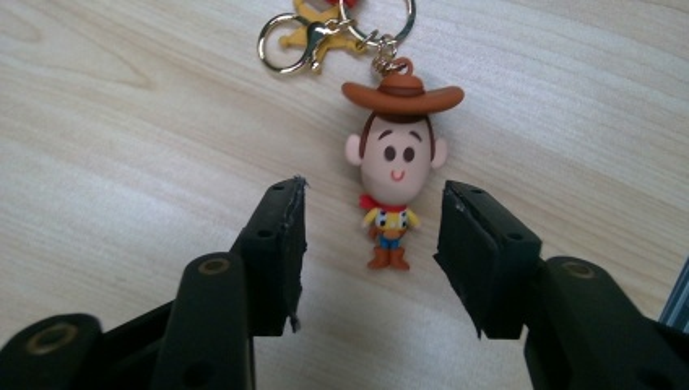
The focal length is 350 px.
Point to the cowboy figure keychain, then give the depth in centimetres.

(392, 174), 12cm

Along the viewing direction, how far away is the point at (358, 304)? A rough figure will do.

14cm

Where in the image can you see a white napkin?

Not in view

